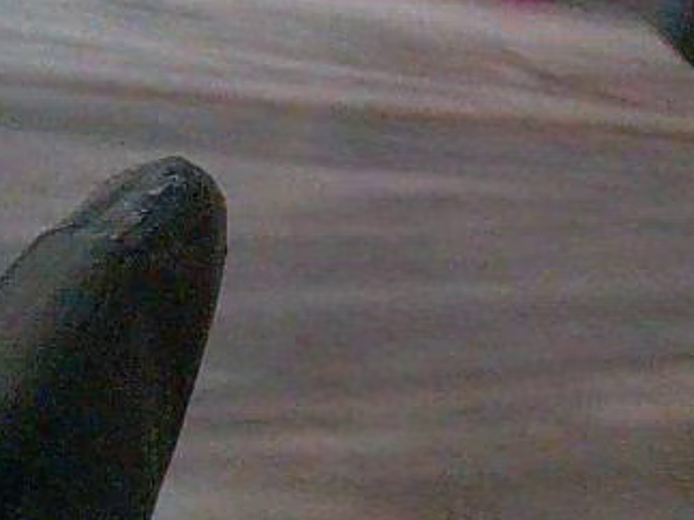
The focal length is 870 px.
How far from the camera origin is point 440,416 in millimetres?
213

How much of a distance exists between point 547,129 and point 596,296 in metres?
0.108

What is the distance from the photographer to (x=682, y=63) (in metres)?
0.464

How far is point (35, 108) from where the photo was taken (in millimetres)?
274

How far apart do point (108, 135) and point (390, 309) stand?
0.104 meters

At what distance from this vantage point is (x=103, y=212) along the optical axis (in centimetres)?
8.5

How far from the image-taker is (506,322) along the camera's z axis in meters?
0.246

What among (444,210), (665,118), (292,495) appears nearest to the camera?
(292,495)

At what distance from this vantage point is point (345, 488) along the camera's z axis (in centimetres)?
19.1

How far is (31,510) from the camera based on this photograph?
6.7cm

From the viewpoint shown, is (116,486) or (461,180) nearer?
(116,486)

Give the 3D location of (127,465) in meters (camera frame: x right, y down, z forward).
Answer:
(-0.019, 0.017, 0.080)

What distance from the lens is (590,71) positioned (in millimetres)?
417

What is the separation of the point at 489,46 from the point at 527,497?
26.5cm

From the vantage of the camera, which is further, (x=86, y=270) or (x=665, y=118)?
(x=665, y=118)

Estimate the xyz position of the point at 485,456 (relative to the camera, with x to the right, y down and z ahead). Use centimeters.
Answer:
(3.2, 4.5, 20.6)

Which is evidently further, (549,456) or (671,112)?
(671,112)

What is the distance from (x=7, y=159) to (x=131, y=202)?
18.1 centimetres

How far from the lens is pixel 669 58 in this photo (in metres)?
0.461

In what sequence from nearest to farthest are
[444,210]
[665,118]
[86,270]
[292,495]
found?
[86,270], [292,495], [444,210], [665,118]

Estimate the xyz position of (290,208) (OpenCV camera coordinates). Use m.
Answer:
(-0.017, -0.016, 0.263)

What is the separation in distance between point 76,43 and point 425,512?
0.692 ft

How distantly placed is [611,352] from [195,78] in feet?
0.565
